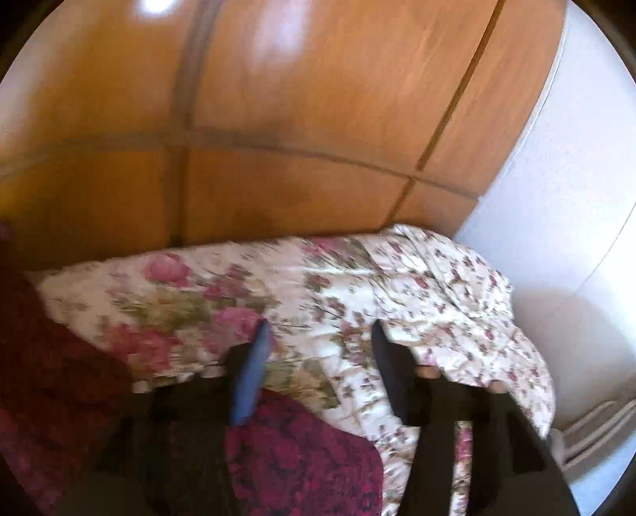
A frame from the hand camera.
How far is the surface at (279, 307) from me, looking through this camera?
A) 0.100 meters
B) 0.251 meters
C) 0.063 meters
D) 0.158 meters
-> B
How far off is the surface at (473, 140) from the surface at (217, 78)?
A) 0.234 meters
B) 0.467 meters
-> B
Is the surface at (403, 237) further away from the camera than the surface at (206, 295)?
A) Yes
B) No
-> A
